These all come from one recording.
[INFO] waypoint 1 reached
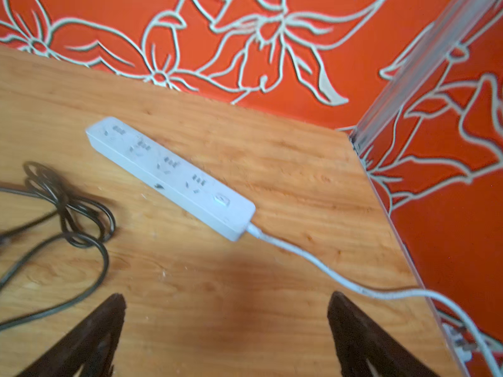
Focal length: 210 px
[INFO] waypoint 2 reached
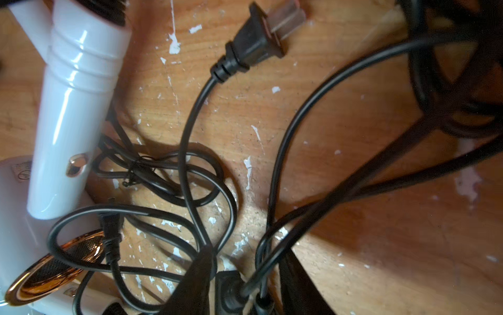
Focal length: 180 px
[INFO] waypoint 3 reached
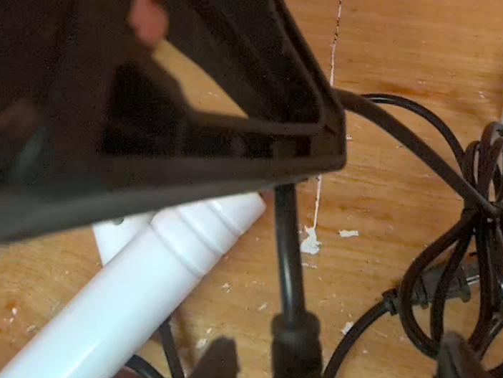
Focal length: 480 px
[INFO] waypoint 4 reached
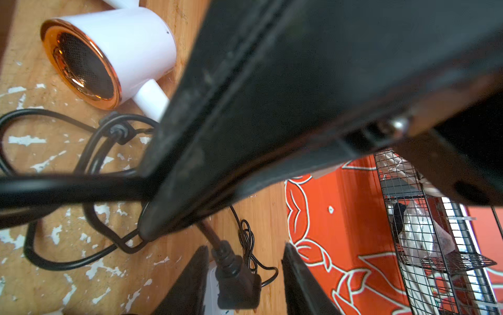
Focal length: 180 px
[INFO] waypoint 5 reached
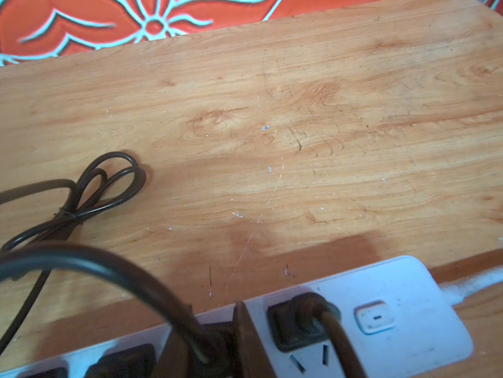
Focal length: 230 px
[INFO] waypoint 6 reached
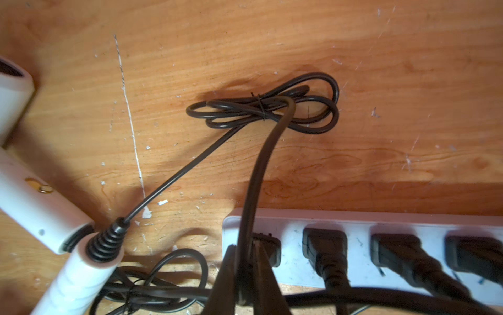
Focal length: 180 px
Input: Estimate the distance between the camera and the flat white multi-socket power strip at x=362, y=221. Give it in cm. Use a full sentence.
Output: The estimated depth of the flat white multi-socket power strip at x=362, y=221 from the camera is 11.8 cm.
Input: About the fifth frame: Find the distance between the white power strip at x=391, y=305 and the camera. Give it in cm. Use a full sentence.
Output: As far as I can tell, the white power strip at x=391, y=305 is 13.0 cm from the camera.
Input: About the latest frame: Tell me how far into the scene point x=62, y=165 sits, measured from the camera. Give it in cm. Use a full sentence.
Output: Point x=62, y=165 has a depth from the camera of 19.1 cm.
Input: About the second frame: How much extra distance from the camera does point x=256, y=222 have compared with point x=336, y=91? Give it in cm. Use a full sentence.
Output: The distance from the camera to point x=256, y=222 exceeds that to point x=336, y=91 by 3.1 cm.
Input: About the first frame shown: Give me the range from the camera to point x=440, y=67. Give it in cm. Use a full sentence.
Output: Seen from the camera, point x=440, y=67 lies at a depth of 38.2 cm.
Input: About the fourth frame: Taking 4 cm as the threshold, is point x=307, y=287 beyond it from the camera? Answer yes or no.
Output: Yes
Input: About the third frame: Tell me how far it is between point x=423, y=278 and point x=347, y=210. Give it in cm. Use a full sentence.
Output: Measured in 3D, the distance from point x=423, y=278 to point x=347, y=210 is 5.3 cm.
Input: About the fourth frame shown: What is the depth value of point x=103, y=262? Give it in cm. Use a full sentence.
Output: In camera coordinates, point x=103, y=262 has a depth of 18.1 cm.
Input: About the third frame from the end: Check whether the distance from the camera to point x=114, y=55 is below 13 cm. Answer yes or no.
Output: No
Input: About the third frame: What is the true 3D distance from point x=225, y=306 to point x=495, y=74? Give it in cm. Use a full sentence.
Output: The distance separating point x=225, y=306 and point x=495, y=74 is roughly 20.0 cm.
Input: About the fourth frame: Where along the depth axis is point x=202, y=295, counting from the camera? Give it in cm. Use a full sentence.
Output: Looking through the camera, point x=202, y=295 is about 8.3 cm away.
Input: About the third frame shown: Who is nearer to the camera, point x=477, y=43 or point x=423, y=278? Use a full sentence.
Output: Of point x=477, y=43 and point x=423, y=278, the shallower in depth is point x=423, y=278.
